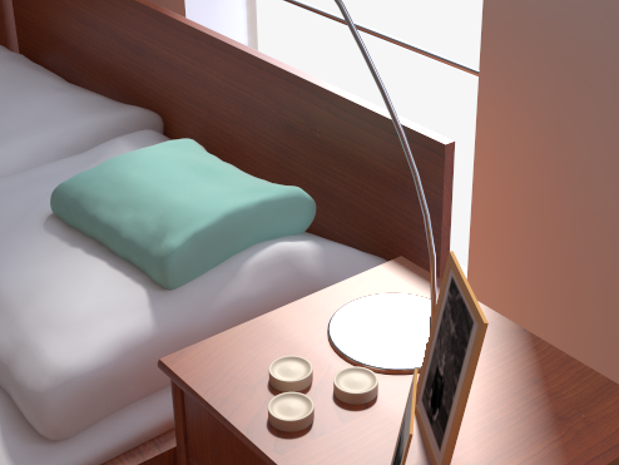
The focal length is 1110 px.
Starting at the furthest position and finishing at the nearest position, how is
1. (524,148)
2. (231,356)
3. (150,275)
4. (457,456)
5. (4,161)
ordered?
(4,161) → (524,148) → (150,275) → (231,356) → (457,456)

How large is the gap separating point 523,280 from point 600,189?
255 millimetres

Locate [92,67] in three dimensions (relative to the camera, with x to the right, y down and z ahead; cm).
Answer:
(-45, -34, 230)

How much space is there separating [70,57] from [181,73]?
1.55 ft

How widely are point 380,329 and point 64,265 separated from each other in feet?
1.58

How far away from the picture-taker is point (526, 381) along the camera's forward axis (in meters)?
1.24

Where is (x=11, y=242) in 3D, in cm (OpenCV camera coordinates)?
(-43, 1, 160)

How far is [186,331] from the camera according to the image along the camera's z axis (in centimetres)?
144

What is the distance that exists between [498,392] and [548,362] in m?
0.09

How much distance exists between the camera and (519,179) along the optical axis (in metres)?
1.75

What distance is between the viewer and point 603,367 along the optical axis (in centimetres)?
173

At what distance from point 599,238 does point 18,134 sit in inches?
39.9

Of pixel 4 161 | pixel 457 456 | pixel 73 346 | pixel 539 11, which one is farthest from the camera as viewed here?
pixel 4 161

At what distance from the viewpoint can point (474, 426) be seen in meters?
1.18

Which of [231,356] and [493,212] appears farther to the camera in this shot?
[493,212]

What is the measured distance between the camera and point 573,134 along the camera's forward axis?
163 cm

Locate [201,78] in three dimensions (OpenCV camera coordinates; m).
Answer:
(-0.19, -0.27, 1.95)

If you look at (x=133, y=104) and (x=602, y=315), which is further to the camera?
(x=133, y=104)

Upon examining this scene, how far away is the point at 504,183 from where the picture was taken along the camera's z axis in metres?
1.78

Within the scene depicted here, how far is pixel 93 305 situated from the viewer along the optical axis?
145 cm

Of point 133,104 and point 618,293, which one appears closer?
point 618,293

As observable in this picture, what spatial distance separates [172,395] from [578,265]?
0.71m

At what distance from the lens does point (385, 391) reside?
1231 millimetres
